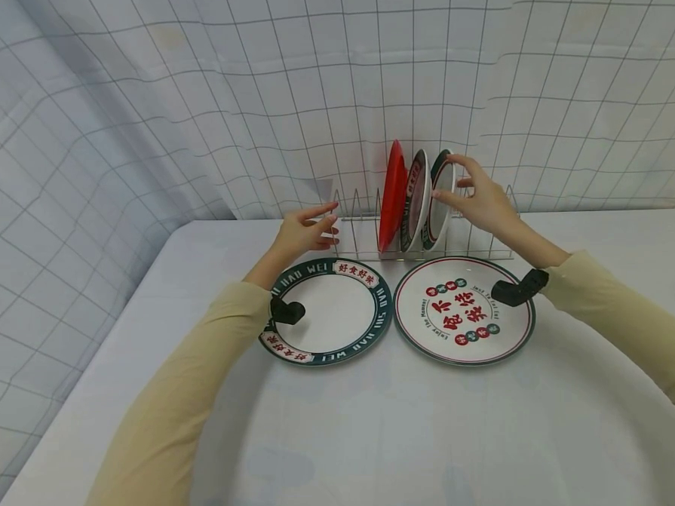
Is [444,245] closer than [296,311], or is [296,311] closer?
[296,311]

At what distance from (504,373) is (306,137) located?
48.2cm

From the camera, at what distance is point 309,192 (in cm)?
67.7

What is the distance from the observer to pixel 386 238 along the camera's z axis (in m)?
0.553

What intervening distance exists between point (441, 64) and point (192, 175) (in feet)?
1.489

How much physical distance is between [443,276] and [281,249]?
25.6 centimetres

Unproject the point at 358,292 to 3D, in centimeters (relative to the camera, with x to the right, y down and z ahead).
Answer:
(3.3, 6.7, 55.6)

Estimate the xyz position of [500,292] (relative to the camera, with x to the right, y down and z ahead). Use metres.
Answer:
(0.188, 0.050, 0.396)

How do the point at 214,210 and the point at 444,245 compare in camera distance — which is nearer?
the point at 444,245

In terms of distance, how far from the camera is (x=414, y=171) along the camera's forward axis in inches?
23.93

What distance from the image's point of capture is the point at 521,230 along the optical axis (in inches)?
14.91

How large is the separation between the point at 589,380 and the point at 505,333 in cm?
11.4

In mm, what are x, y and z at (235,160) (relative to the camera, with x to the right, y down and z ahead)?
(-169, -174, 637)

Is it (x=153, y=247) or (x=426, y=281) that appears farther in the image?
(x=153, y=247)

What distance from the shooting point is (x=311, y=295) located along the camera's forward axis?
575 millimetres

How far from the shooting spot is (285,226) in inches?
21.08

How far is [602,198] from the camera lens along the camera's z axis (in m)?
0.609

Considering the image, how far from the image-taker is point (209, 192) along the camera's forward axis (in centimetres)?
70.6

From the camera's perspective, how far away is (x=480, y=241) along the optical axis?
579mm

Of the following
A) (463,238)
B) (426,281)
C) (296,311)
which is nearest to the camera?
(296,311)

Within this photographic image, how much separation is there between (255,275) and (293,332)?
125 mm

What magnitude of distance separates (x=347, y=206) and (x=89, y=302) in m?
0.409

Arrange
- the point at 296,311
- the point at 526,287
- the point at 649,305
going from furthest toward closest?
the point at 296,311
the point at 526,287
the point at 649,305
